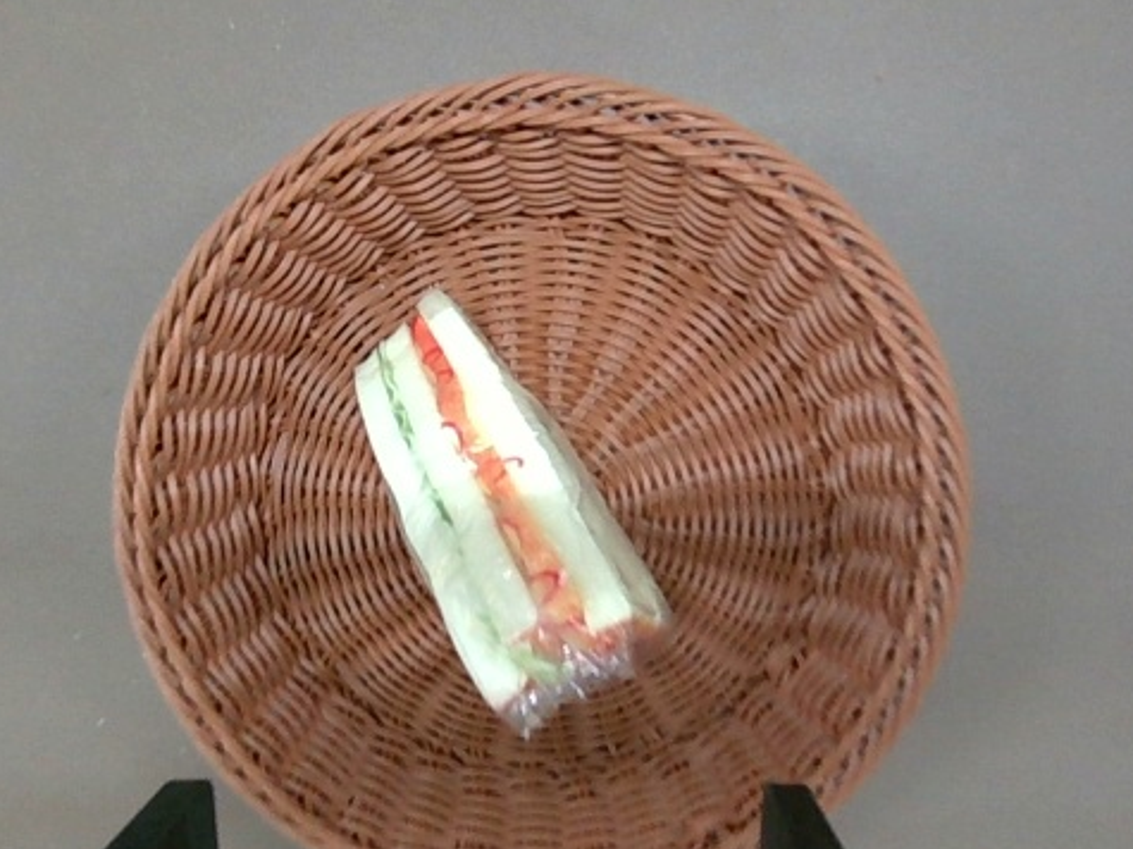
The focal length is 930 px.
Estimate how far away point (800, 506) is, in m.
0.35
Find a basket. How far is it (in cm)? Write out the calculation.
Pixel: (797, 346)
Endpoints: (199, 746), (879, 248)
Size in pixels = √((879 - 199)² + (746 - 248)²) = 843 px
Real size ≈ 29.3 cm
Depth = focal length · real size / size in pixels = 930 · 29.3 / 843 = 32.3 cm
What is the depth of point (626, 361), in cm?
34.5
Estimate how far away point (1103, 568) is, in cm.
36.8
